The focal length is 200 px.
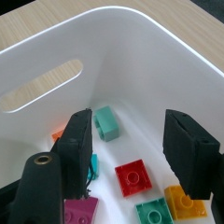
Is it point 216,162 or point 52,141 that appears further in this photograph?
point 52,141

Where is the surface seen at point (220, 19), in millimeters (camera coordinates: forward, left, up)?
(1245, -671, 573)

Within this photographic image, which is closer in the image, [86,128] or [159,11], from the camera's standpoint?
[86,128]

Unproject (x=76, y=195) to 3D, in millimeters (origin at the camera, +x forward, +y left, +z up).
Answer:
(77, 13, -32)

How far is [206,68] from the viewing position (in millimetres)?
129

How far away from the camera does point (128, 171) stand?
224 mm

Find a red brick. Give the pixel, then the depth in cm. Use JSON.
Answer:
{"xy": [135, 178], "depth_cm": 22.0}

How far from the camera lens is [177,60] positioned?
5.79 inches

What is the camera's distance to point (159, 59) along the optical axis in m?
0.163

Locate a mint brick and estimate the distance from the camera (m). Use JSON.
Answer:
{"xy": [106, 122], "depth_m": 0.237}

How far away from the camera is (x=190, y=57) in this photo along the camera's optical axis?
13.5 cm

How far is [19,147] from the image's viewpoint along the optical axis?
22.3cm

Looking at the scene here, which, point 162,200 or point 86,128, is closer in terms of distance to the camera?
point 86,128

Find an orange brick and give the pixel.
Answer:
(59, 135)

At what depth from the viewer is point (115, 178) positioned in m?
0.236

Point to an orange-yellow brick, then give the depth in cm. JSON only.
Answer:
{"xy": [181, 202], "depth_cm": 20.1}

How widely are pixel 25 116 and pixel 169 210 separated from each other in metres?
0.173

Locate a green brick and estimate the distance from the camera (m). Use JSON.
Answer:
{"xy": [155, 211], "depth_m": 0.196}

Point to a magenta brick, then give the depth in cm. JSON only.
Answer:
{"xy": [79, 210], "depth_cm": 19.5}

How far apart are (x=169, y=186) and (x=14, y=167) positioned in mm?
170

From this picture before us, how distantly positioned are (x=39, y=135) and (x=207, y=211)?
0.199 metres

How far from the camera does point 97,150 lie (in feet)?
0.825

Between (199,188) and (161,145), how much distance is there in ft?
0.559
